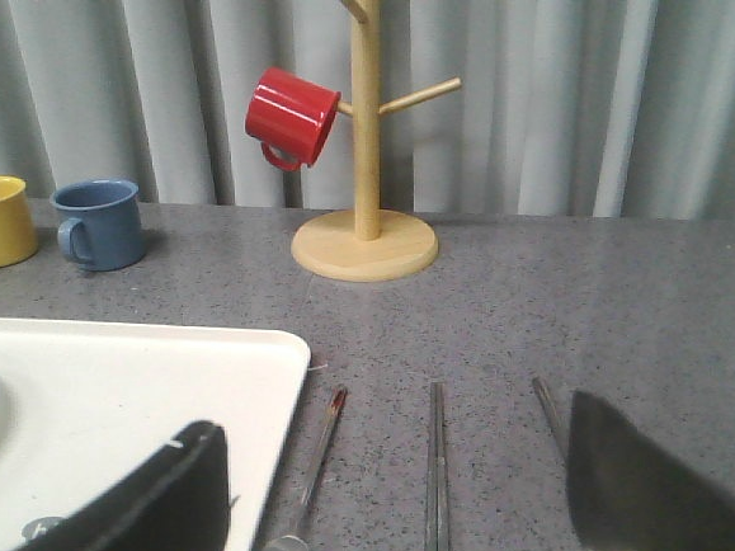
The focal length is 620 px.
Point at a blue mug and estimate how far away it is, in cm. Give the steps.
Position in the image: (102, 229)
Endpoints: (92, 180), (103, 269)
Span in pixels = √((103 - 92)² + (269 - 180)²) = 90 px
Actual span ≈ 9.0 cm
Depth = focal length × actual span / span in pixels = 620 × 9.0 / 90 = 62.0 cm
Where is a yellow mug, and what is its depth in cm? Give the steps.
Position in the image: (10, 231)
Endpoints: (12, 177), (12, 263)
Span in pixels = 263 - 177 = 86 px
Actual span ≈ 8.4 cm
Depth = focal length × actual span / span in pixels = 620 × 8.4 / 86 = 60.6 cm
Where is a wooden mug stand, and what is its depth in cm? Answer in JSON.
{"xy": [366, 241], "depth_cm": 62.1}
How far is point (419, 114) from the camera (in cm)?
67.0
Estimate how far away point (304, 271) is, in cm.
59.2
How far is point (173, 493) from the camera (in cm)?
9.0
